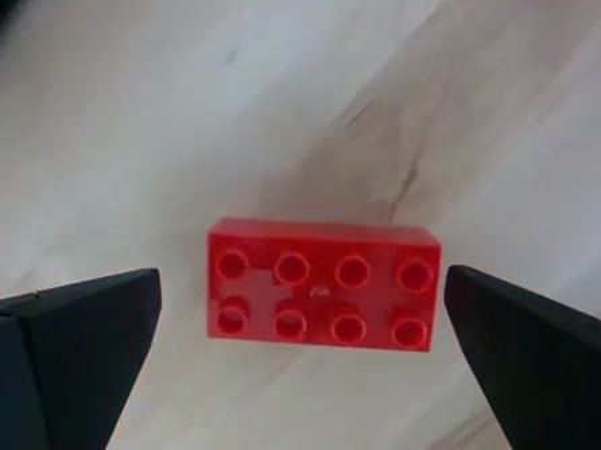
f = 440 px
How far is the red block from me, looking through this camera? Round it. Tell me briefly. -> Roughly 4 inches from the viewpoint.
